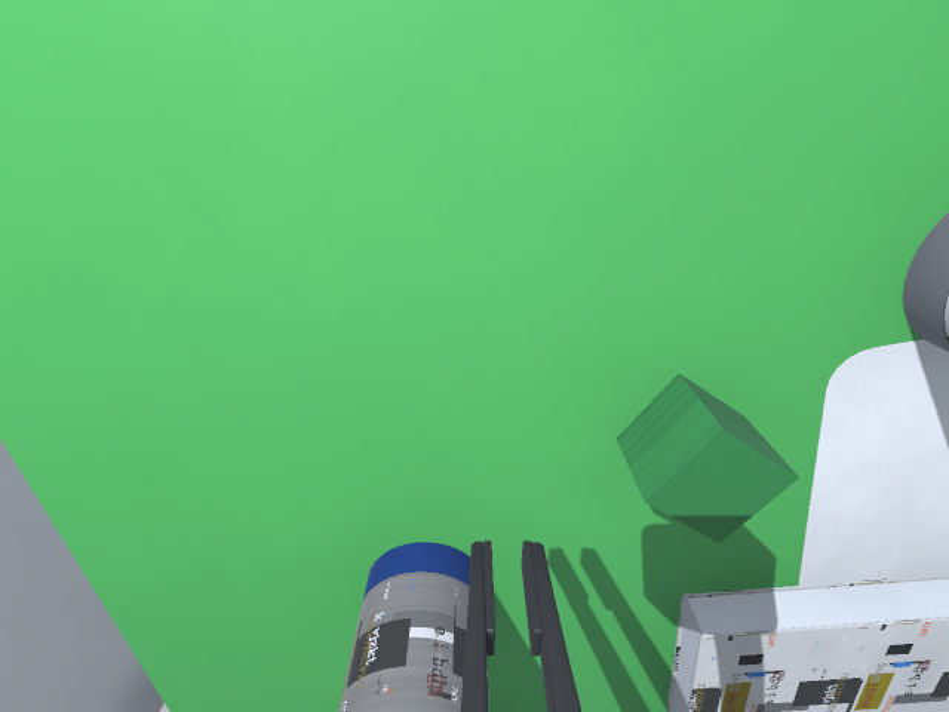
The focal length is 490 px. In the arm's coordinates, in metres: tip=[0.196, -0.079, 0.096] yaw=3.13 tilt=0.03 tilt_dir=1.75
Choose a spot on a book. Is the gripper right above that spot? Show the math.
Book: at (814, 648)
Going straight down, the gripper lands at: (495, 419)
Gap right in the image ~ 0.138 m
Gap up in the image ~ -0.101 m
Image right, in the arm's axes = (cos(yaw), sin(yaw)) = (cos(3.13), sin(3.13)) = (-1.000, 0.012)
Image up, in the arm's axes = (-sin(yaw), cos(yaw)) = (-0.012, -1.000)
Move = gap right * image right + gap up * image up = 0.138 * (-1.000, 0.012) + (-0.101) * (-0.012, -1.000) = (-0.137, 0.103) m
Goal = tip + move = (0.196, -0.079) + (-0.137, 0.103) = (0.059, 0.024) m
Length of the move = sqrt((-0.137)**2 + 0.103**2) = 0.171 m
Lined up (within 0.02 m)? 0.171 >= 0.02, so no
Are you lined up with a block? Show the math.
Block: at (702, 460)
Going straight down, the gripper lands at: (495, 419)
Gap right in the image ~ 0.060 m
Gap up in the image ~ 0.009 m (as if seen from straight overhead; perspective puts the point's pixel below the landing spot)
Image right, in the arm's axes = (cos(yaw), sin(yaw)) = (cos(3.13), sin(3.13)) = (-1.000, 0.012)
Image up, in the arm's axes = (-sin(yaw), cos(yaw)) = (-0.012, -1.000)
Move = gap right * image right + gap up * image up = 0.060 * (-1.000, 0.012) + 0.009 * (-0.012, -1.000) = (-0.060, -0.008) m
Goal = tip + move = (0.196, -0.079) + (-0.060, -0.008) = (0.136, -0.087) m
Length of the move = sqrt((-0.060)**2 + (-0.008)**2) = 0.061 m
Lined up (within 0.02 m)? 0.061 >= 0.02, so no
